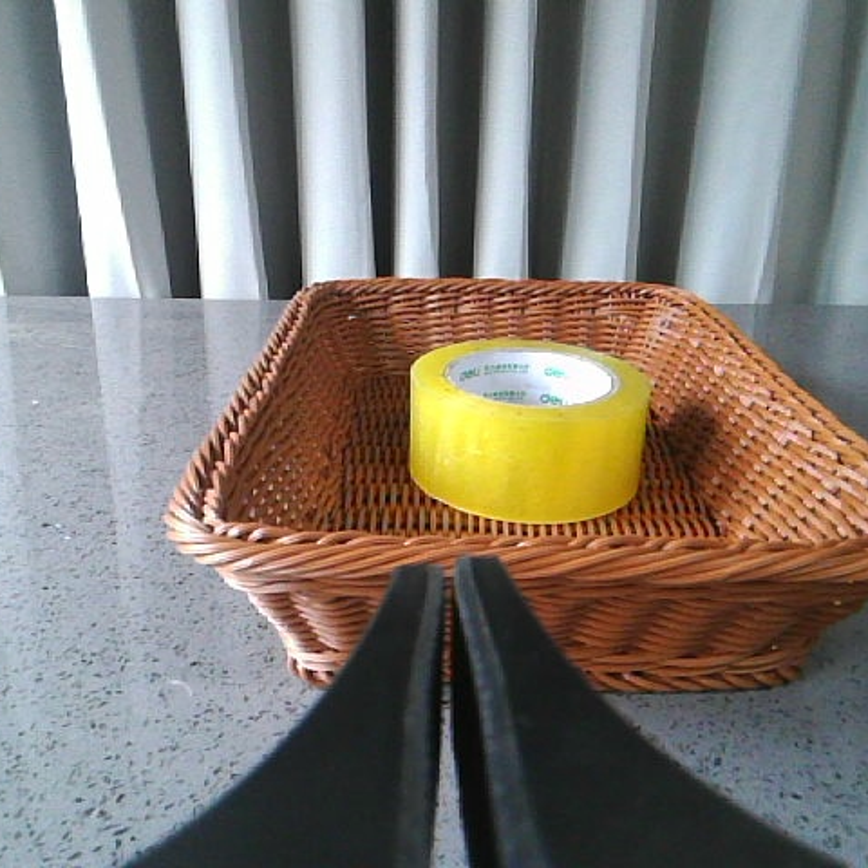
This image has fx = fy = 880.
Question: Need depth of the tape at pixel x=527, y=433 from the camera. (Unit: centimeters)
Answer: 36.0

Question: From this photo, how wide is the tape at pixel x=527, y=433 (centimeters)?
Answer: 10.3

